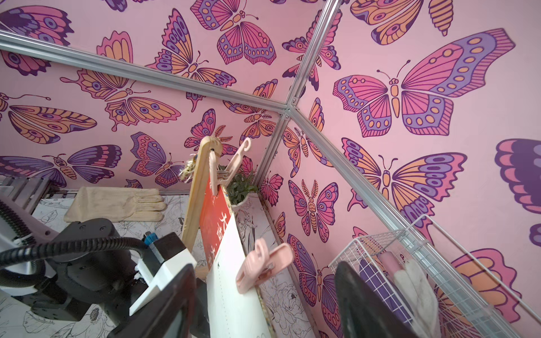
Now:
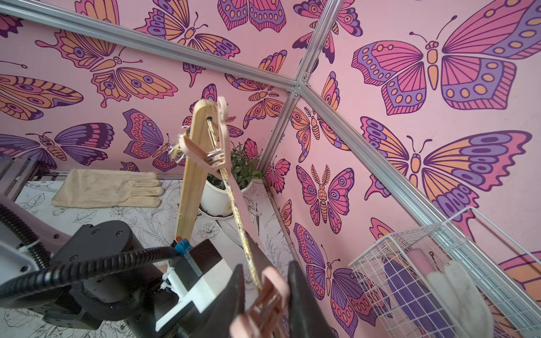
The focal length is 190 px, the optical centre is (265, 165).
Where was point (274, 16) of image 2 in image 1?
[266, 52]
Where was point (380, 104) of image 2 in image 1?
[357, 128]
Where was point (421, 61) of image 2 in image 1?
[386, 93]
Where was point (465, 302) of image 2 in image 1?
[419, 292]
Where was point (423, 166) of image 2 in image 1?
[392, 180]
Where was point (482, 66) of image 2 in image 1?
[430, 101]
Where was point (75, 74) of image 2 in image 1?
[92, 103]
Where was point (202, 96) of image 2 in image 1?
[202, 120]
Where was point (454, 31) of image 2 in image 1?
[409, 72]
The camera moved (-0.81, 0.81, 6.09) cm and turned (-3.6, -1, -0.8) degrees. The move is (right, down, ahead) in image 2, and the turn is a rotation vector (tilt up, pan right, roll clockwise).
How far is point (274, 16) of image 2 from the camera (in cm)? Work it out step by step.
Same point in image 1: (266, 52)
Lens distortion: small, but non-square pixels can throw off triangulation
Estimated depth ≈ 51.5 cm
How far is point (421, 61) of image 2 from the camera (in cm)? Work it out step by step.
Same point in image 1: (386, 93)
Lens distortion: small, but non-square pixels can throw off triangulation
Estimated depth ≈ 36.3 cm
